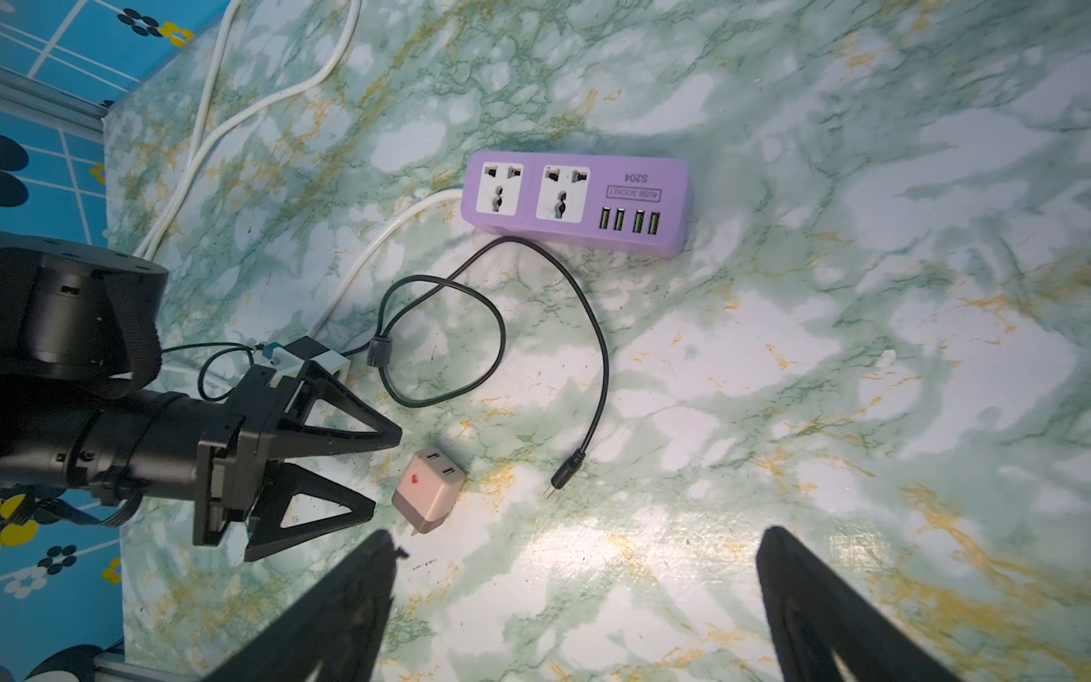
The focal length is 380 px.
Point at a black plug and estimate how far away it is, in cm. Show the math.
Pixel: (573, 462)
Endpoints: (545, 495), (583, 451)
Apparent size = sqrt((583 - 545)^2 + (495 - 451)^2) = 58 px
True size ≈ 4.2 cm
Depth = focal length * true size / apparent size = 380 * 4.2 / 58 = 27.5 cm
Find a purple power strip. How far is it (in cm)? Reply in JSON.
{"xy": [600, 202], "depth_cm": 23.3}
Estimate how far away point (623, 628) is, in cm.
25.0
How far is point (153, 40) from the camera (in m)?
0.489
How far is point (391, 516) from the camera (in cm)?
32.4
